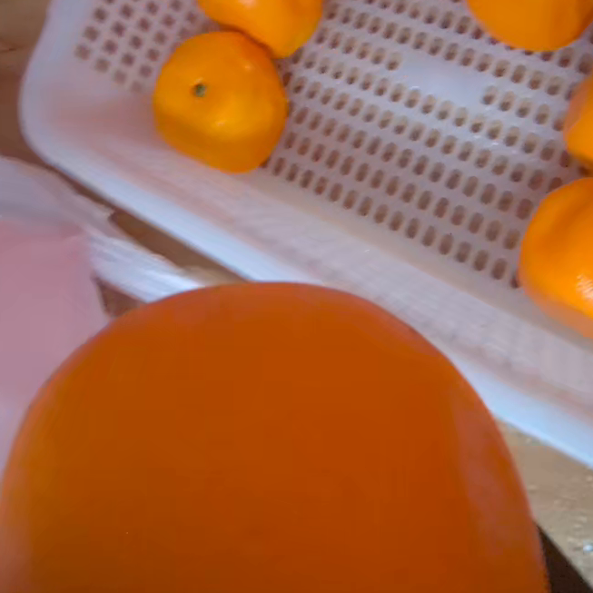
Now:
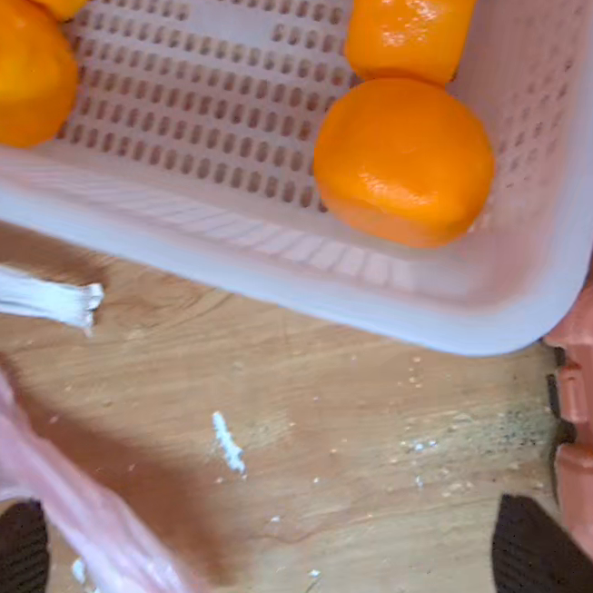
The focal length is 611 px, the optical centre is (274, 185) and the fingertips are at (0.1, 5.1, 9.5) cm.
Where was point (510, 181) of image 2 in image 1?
out of view
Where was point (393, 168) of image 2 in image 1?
out of view
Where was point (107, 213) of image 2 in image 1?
[296, 263]
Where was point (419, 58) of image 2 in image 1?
out of view
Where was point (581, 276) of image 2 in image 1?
out of view
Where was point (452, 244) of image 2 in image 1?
out of view
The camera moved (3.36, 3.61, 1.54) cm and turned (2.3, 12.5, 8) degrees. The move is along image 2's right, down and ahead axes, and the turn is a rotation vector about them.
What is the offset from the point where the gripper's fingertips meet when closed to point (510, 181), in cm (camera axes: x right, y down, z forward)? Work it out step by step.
Same point in image 1: out of view, so can't triangulate
Depth by eye ~ 24.4 cm
Right of the camera = (x - centre x) * depth / focal length = (510 - 274) * 24.4 / 611 = 9.4 cm
Down from the camera = (y - centre y) * depth / focal length = (181 - 185) * 24.4 / 611 = -0.2 cm
Offset = (right, down, depth) - fingertips = (9.4, -0.2, 24.4) - (0.1, 5.1, 9.5) = (9.3, -5.3, 14.9) cm
Between the fingers? no
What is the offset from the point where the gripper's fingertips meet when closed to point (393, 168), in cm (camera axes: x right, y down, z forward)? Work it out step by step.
Same point in image 1: out of view, so can't triangulate
Depth by eye ~ 24.3 cm
Right of the camera = (x - centre x) * depth / focal length = (393 - 274) * 24.3 / 611 = 4.7 cm
Down from the camera = (y - centre y) * depth / focal length = (168 - 185) * 24.3 / 611 = -0.7 cm
Offset = (right, down, depth) - fingertips = (4.7, -0.7, 24.3) - (0.1, 5.1, 9.5) = (4.6, -5.8, 14.8) cm
Between the fingers? no
